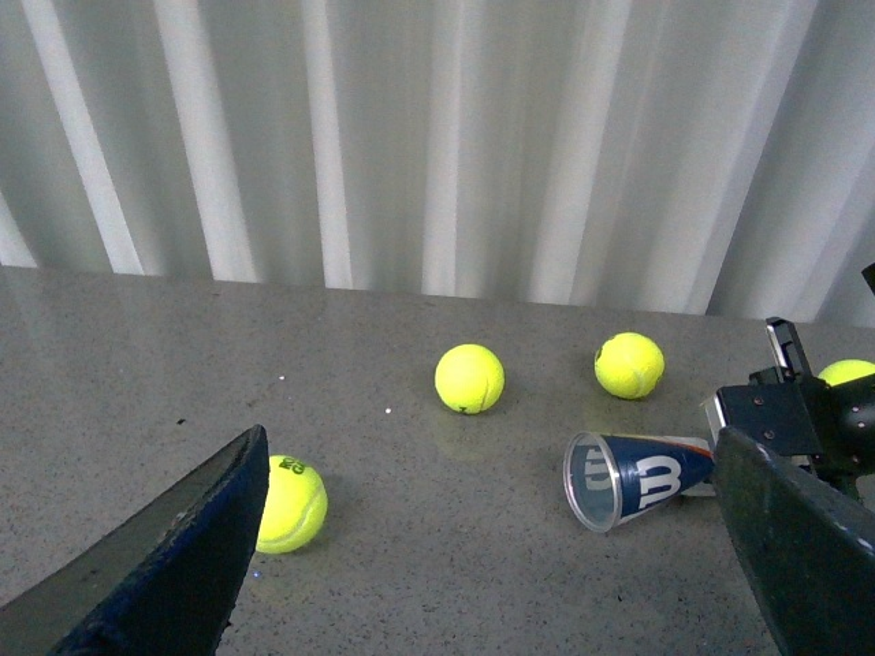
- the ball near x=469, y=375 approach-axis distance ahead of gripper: 0.34m
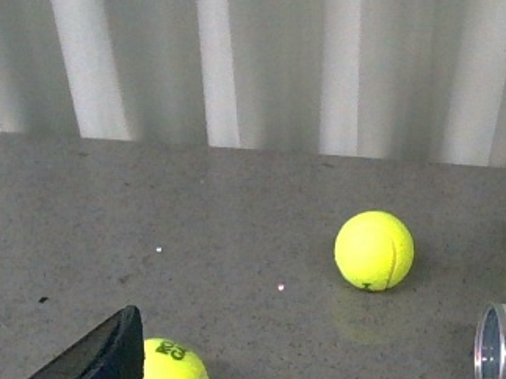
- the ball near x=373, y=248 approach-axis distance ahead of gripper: 0.34m
